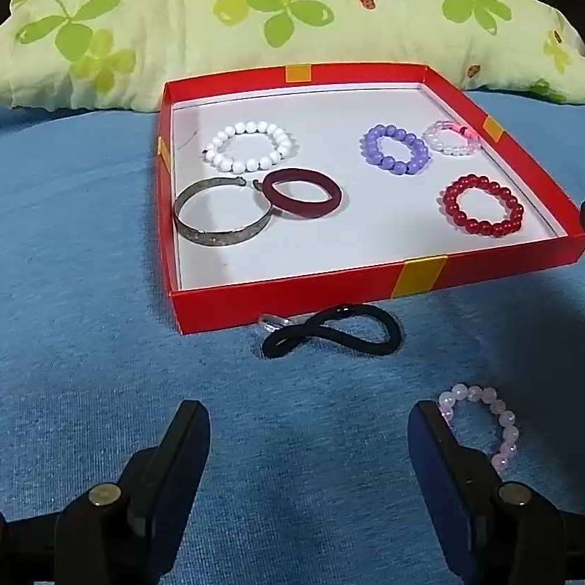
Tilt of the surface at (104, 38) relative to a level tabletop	43°
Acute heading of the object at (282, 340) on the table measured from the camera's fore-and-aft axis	87°
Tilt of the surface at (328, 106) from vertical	89°
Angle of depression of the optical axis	50°
